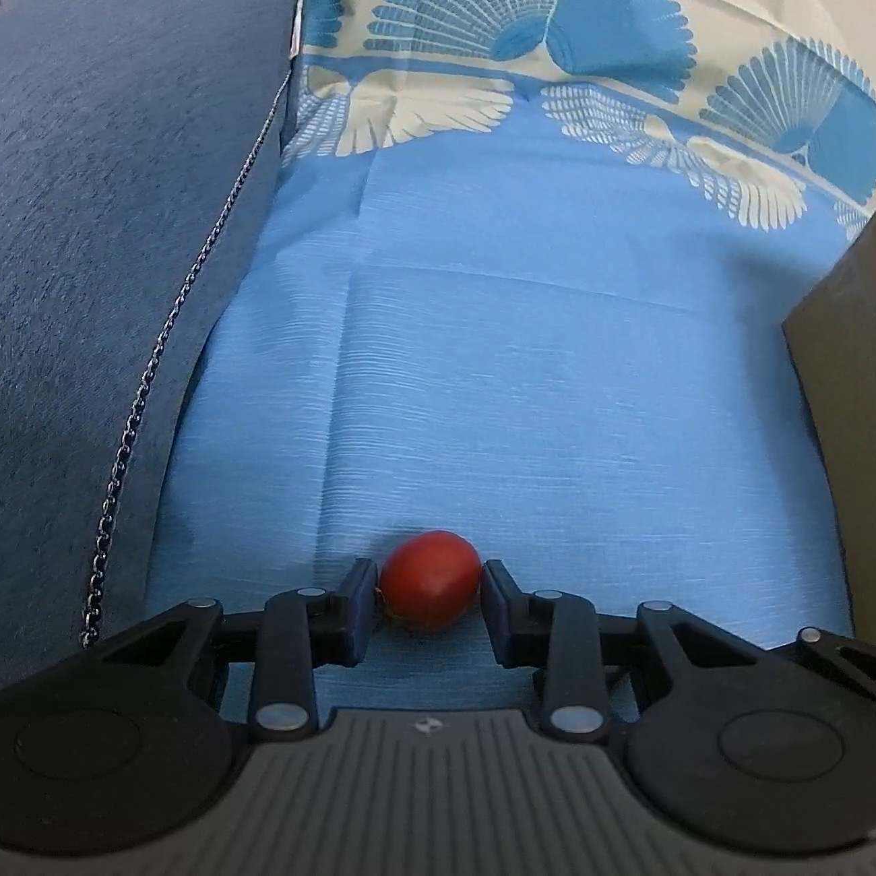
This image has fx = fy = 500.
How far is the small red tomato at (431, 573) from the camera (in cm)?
15.3
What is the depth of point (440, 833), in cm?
4.1
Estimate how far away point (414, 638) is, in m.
0.167
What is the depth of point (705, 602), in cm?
18.3
